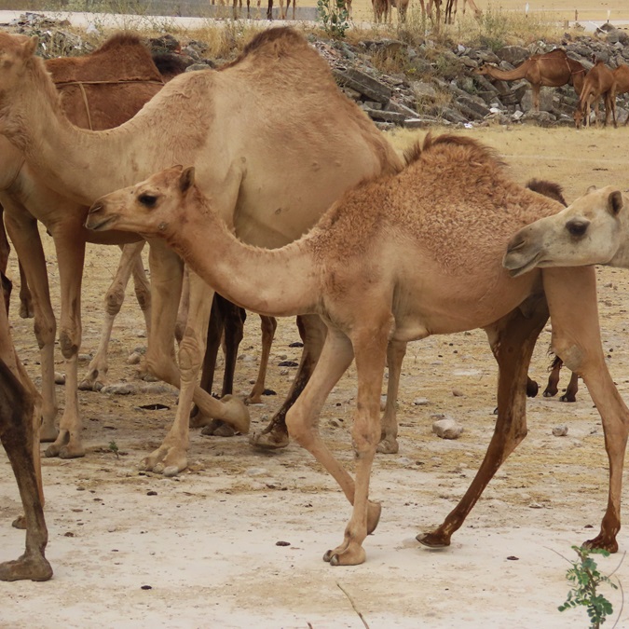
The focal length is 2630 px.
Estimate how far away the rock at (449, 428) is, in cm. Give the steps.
Edges: (432, 428), (463, 428)
True size ≈ 18.5 cm
Size in the image = 463 - 432 = 31 px
Distance = focal length × true size / size in the image = 2630 × 18.5 / 31 = 1569.5 cm
